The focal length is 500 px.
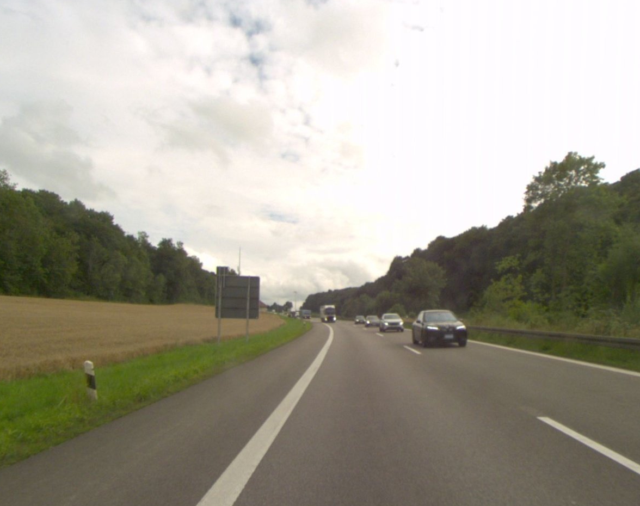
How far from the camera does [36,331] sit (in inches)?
1081

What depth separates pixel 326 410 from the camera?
27.8 feet

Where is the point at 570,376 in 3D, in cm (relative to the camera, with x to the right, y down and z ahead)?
(622, 304, 1149)

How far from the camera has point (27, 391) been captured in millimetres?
13494

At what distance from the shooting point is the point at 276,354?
71.4ft

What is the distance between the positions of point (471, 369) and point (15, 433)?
1101cm

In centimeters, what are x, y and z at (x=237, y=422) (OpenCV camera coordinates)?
(-130, 275, 782)

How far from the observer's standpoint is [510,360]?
15.7 metres

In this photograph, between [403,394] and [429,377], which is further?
[429,377]

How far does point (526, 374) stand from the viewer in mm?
12081

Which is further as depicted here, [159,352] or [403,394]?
[159,352]

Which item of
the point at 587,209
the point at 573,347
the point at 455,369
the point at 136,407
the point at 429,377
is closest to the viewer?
the point at 136,407

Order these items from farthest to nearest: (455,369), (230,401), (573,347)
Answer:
(573,347) → (455,369) → (230,401)

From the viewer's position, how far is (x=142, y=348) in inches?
954

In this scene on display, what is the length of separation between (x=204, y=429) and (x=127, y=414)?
2030 millimetres

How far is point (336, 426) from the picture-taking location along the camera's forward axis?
7250 mm

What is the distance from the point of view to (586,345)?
14626 millimetres

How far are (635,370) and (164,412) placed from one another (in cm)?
1094

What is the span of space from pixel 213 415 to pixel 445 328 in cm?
1747

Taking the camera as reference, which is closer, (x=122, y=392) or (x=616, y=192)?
(x=122, y=392)

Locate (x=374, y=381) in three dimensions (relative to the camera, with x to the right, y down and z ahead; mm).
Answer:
(1418, 3206, 11960)

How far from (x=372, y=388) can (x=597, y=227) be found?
5157 centimetres

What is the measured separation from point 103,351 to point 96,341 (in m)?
5.46
